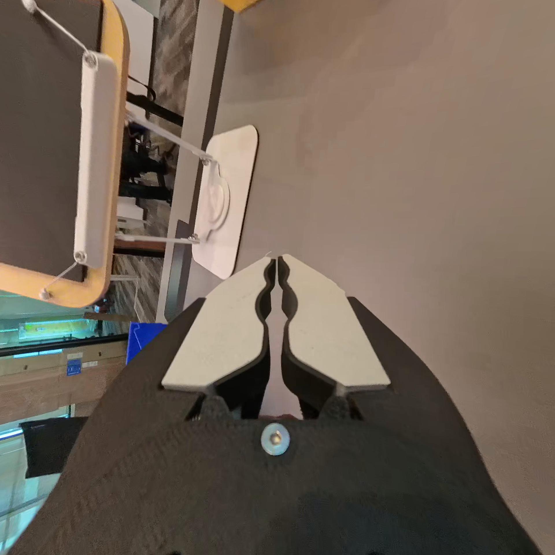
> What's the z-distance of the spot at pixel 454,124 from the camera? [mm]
152 mm
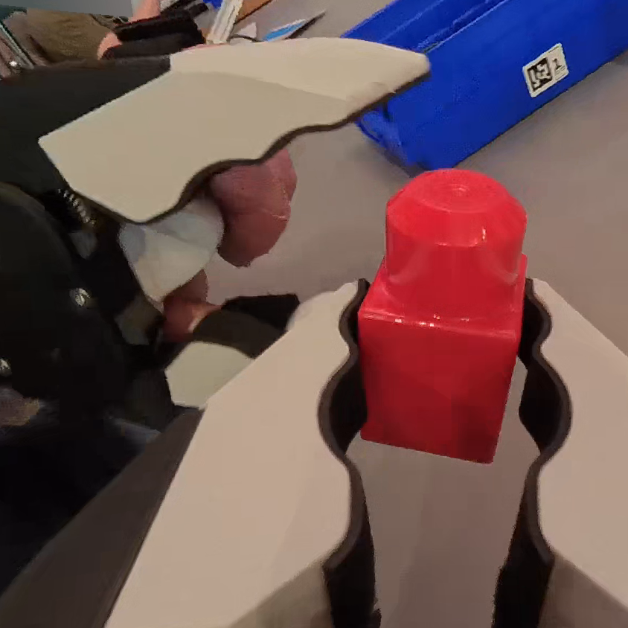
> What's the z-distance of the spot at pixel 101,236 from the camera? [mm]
176 mm
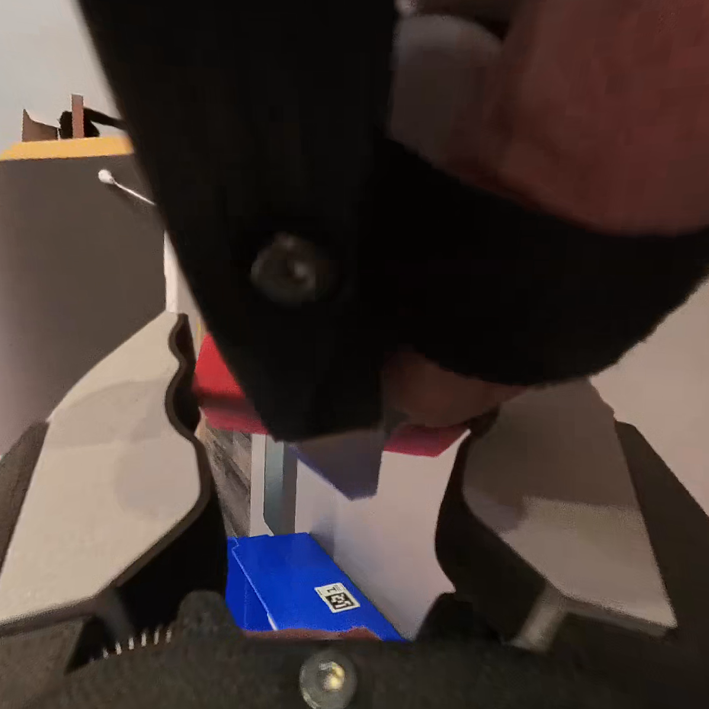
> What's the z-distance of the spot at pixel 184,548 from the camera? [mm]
67 mm
